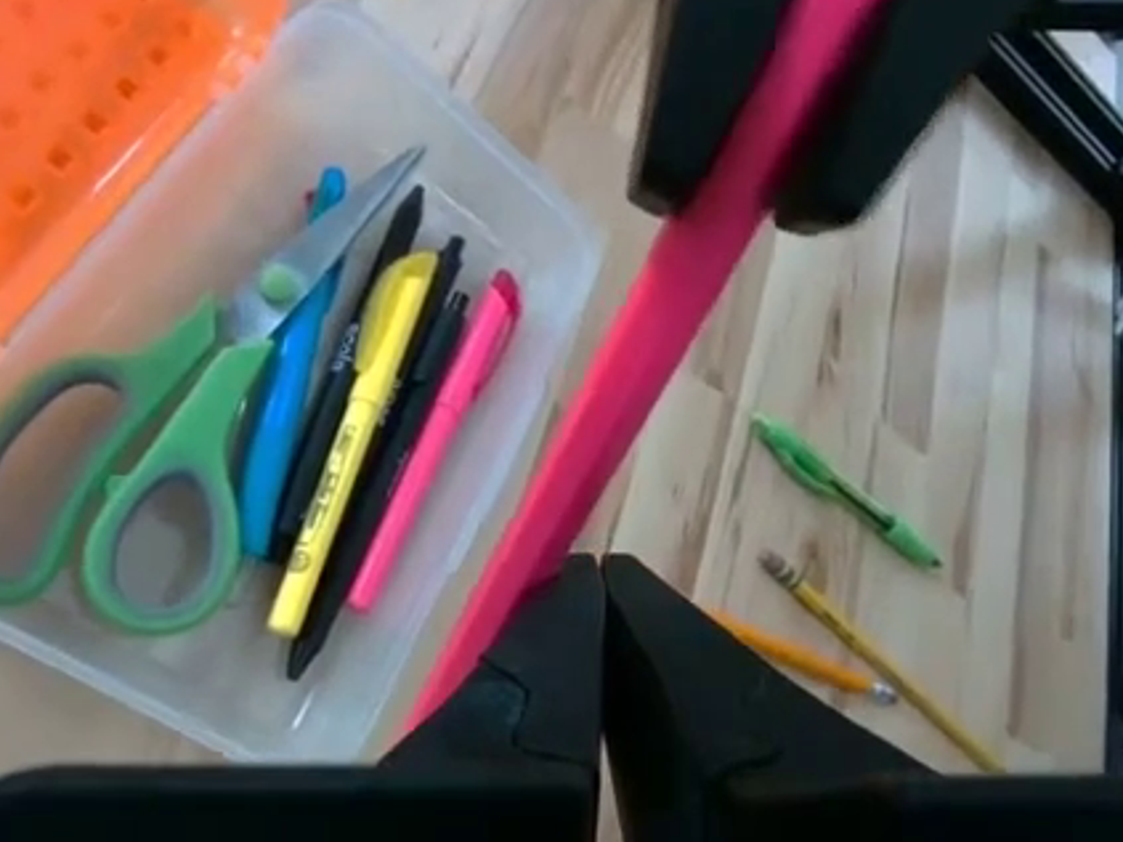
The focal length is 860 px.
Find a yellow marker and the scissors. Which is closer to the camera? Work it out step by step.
Yellow marker: at (399, 296), depth: about 29.1 cm
Scissors: at (181, 381), depth: about 24.7 cm
Compare the depths: 24.7 < 29.1
Closer to the camera: scissors
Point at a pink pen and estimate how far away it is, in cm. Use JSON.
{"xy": [500, 306], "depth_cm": 32.0}
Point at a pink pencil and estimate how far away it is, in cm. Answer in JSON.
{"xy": [694, 253], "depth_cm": 7.3}
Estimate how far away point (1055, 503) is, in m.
0.516
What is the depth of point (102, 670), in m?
0.233
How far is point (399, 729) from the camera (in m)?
0.276
